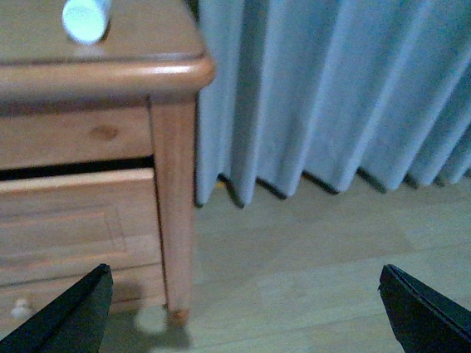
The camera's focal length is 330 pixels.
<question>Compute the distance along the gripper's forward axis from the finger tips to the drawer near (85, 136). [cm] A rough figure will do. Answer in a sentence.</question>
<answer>The forward offset of the drawer near (85, 136) from the gripper's fingertips along the gripper's axis is 19 cm.</answer>
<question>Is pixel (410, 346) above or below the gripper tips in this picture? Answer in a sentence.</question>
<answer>Pixel (410, 346) appears below the gripper tips in the picture.</answer>
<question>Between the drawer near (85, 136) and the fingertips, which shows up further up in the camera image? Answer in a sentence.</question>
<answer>In the camera image, the drawer near (85, 136) appears further up.</answer>
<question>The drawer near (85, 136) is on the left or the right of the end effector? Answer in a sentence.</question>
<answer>Aligning the TCP with the drawer near (85, 136) requires a shift to the left.</answer>
